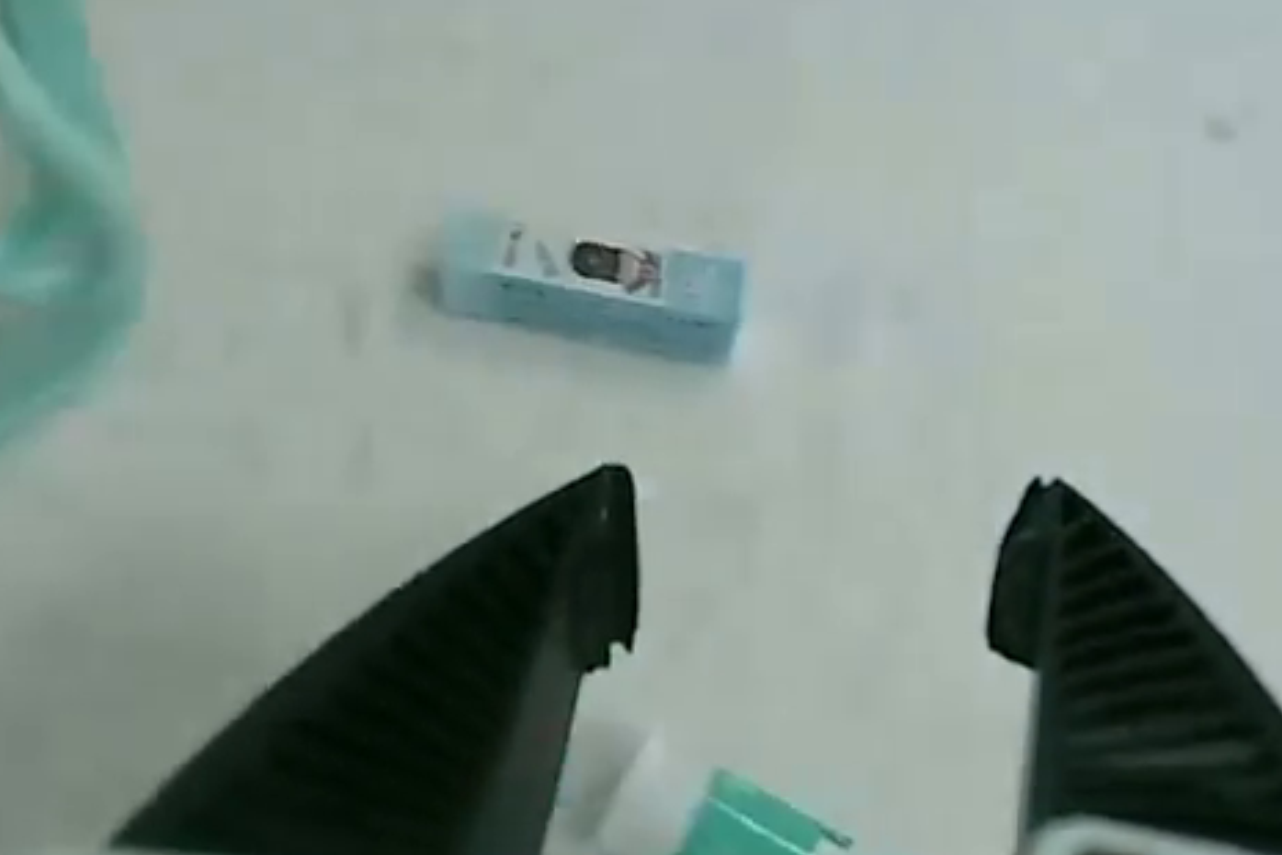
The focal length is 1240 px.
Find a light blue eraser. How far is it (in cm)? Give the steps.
Pixel: (663, 302)
Edge pixels: (441, 260), (740, 313)
Size in pixels = sqrt((740 - 441)^2 + (313 - 260)^2) = 304 px
Real size ≈ 6.4 cm
Depth = focal length * real size / size in pixels = 1240 * 6.4 / 304 = 26.1 cm
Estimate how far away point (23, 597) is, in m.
0.214
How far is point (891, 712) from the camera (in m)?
0.232
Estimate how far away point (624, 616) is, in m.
0.129
